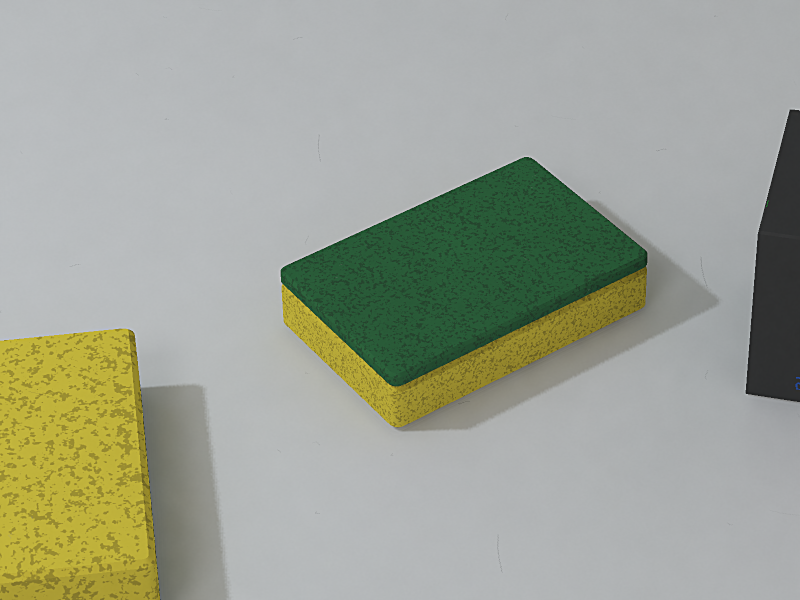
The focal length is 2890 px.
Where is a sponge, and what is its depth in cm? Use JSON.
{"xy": [463, 290], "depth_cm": 99.7}
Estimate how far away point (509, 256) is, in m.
1.01
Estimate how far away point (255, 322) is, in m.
1.02
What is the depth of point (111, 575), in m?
0.90
